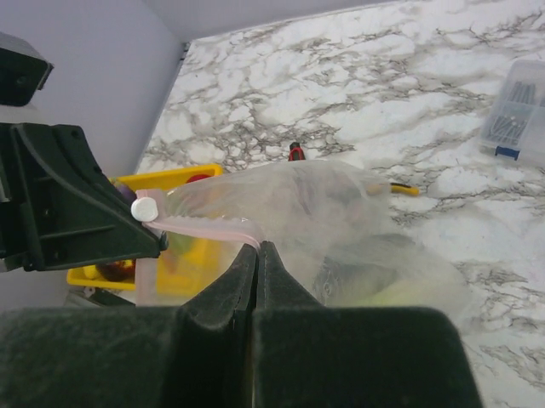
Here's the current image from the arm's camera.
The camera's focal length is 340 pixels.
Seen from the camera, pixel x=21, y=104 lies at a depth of 24.3 centimetres.
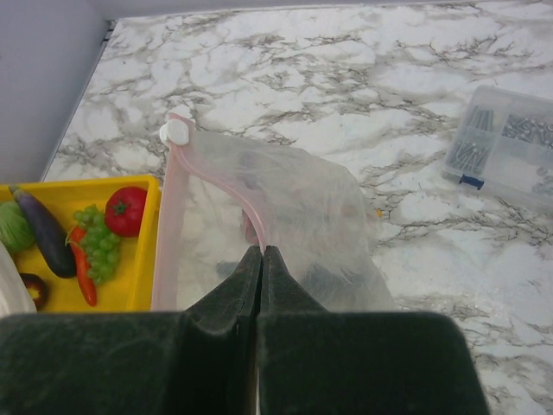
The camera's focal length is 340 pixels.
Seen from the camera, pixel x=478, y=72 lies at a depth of 51.2 centimetres.
